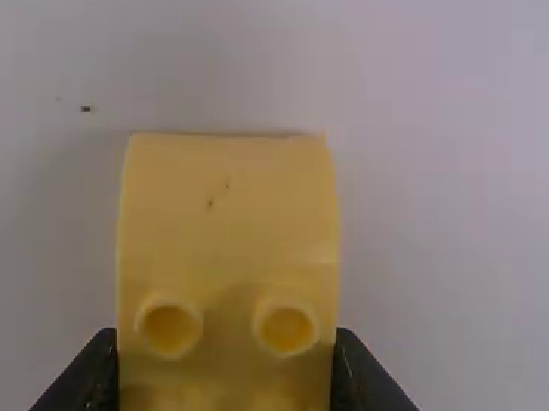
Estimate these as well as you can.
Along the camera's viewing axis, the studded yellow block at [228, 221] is 82 mm out.
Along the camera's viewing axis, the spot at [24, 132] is 93 mm out.
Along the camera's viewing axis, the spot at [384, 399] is 72 mm out.
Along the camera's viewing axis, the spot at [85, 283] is 102 mm out.
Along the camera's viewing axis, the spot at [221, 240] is 81 mm out.
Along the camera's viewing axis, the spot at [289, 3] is 96 mm out.
